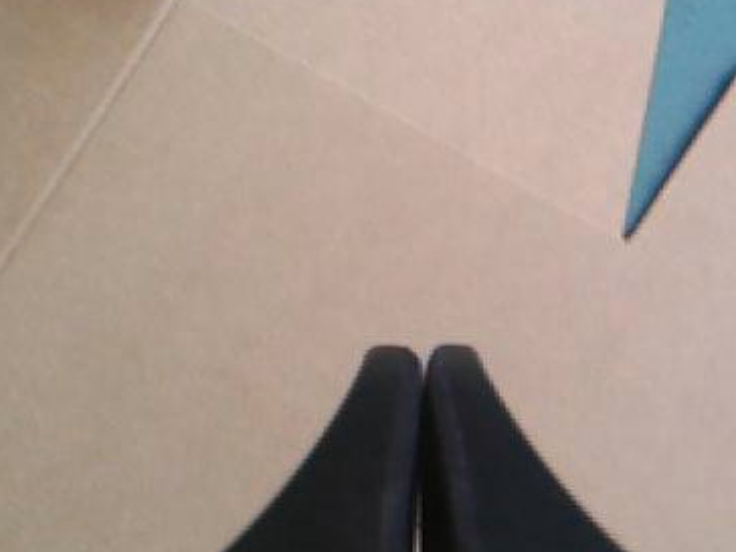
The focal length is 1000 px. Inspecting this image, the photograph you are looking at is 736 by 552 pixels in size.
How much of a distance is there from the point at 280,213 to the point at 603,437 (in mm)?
136

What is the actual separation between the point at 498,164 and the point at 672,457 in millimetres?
117

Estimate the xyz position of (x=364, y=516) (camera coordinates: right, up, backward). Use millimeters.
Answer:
(0, -19, -84)

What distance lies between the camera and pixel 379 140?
0.351 m

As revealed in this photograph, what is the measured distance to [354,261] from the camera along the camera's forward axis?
35.0cm

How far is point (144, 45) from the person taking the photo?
0.352 meters

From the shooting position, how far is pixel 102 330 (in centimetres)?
35.0

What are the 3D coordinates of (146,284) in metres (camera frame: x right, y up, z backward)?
(-0.076, -0.002, -0.350)

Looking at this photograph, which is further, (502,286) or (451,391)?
(502,286)

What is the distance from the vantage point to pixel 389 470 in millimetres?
92

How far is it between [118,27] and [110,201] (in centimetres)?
6.2

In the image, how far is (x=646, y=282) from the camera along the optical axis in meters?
0.351

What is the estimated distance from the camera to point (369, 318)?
0.350 meters

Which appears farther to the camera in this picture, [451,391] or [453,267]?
[453,267]

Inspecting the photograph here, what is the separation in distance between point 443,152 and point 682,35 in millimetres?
98

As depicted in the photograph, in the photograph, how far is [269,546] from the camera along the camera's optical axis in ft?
0.262

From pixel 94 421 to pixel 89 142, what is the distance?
0.095 m

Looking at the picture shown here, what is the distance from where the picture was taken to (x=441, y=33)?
1.156ft

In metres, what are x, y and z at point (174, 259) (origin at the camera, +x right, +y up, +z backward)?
(-0.067, 0.006, -0.350)
